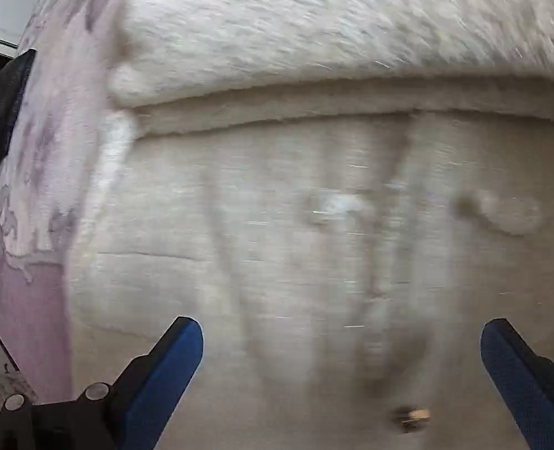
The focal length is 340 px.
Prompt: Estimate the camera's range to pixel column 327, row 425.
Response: 149 millimeters.

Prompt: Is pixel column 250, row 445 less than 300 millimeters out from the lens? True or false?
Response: True.

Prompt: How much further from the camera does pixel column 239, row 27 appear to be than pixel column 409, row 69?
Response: 28 millimeters.

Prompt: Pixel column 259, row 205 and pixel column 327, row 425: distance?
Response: 115 millimeters.

